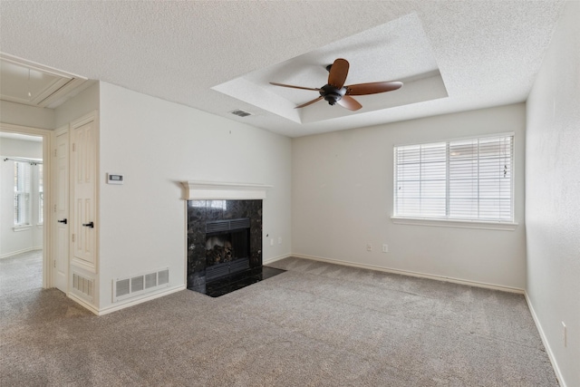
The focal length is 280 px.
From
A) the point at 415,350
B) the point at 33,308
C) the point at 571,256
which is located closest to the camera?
the point at 571,256

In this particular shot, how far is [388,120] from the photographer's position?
14.3 ft

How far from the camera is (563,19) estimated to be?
1.81 metres

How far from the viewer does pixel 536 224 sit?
271cm

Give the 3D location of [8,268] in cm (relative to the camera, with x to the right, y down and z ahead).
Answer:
(-477, 128, 477)

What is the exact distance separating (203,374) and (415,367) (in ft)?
5.06

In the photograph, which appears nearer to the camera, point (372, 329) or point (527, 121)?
point (372, 329)

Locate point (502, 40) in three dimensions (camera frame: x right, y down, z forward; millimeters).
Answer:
(1618, -1166, 2141)

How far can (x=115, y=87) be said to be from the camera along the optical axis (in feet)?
10.2

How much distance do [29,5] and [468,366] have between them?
389 cm

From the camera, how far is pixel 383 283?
4.00m

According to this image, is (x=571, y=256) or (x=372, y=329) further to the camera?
(x=372, y=329)

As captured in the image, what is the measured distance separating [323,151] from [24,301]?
475cm

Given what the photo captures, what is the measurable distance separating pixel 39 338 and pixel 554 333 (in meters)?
4.20

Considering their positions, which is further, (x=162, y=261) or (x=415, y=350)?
(x=162, y=261)

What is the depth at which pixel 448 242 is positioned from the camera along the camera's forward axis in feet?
13.3

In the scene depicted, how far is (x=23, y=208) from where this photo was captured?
6203 mm

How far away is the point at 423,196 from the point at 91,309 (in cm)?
459

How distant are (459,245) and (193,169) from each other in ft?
12.8

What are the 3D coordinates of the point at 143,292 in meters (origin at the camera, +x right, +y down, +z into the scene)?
(-1.74, 1.17, 3.34)

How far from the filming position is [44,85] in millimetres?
3166

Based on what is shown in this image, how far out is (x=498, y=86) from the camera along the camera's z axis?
3.02 m

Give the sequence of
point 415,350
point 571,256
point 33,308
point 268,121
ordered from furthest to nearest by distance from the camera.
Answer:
1. point 268,121
2. point 33,308
3. point 415,350
4. point 571,256
